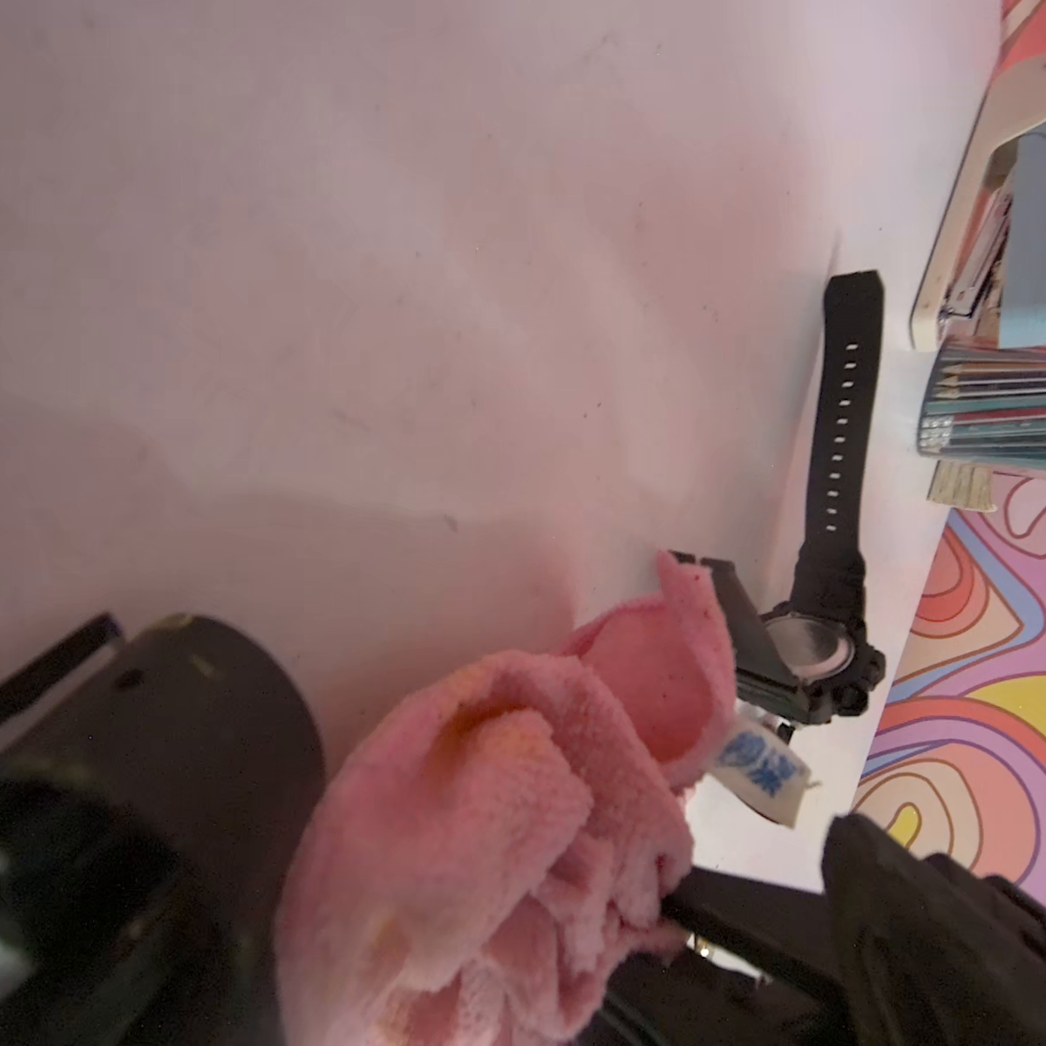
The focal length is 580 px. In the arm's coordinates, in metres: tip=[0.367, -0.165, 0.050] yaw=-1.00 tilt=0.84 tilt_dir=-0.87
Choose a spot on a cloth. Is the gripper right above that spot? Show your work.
Cloth: pixel (495, 844)
Spot straight below the gripper: (401, 739)
Error right in the picture ≈ -0.009 m (measured parallel to the ground, though from here the point appears right of the landing spot)
Error up in the picture ≈ 0.008 m (measured parallel to the ground, though from here the point appears below the landing spot)
Picture right, in the arm's axes = (cos(yaw), sin(yaw)) = (cos(-1.00), sin(-1.00)) = (0.540, -0.841)
Picture up, in the arm's axes = (-sin(yaw), cos(yaw)) = (0.841, 0.540)
Move = error right * picture right + error up * picture up = -0.009 * (0.540, -0.841) + 0.008 * (0.841, 0.540) = (0.002, 0.012) m
Goal = tip + move = (0.367, -0.165) + (0.002, 0.012) = (0.369, -0.153) m
Distance to move = sqrt(0.002^2 + 0.012^2) = 0.012 m
Lined up (within 0.02 m)? 0.012 < 0.02, so yes
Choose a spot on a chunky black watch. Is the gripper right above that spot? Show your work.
Chunky black watch: pixel (809, 666)
Spot straight below the gripper: (401, 739)
Error right in the picture ≈ 0.152 m
Error up in the picture ≈ -0.046 m (measured parallel to the ground, though from here the point appears above the landing spot)
Picture right, in the arm's axes = (cos(yaw), sin(yaw)) = (cos(-1.00), sin(-1.00)) = (0.540, -0.841)
Picture up, in the arm's axes = (-sin(yaw), cos(yaw)) = (0.841, 0.540)
Move = error right * picture right + error up * picture up = 0.152 * (0.540, -0.841) + (-0.046) * (0.841, 0.540) = (0.043, -0.153) m
Goal = tip + move = (0.367, -0.165) + (0.043, -0.153) = (0.410, -0.318) m
Distance to move = sqrt(0.043^2 + (-0.153)^2) = 0.159 m
Lined up (within 0.02 m)? 0.159 >= 0.02, so no
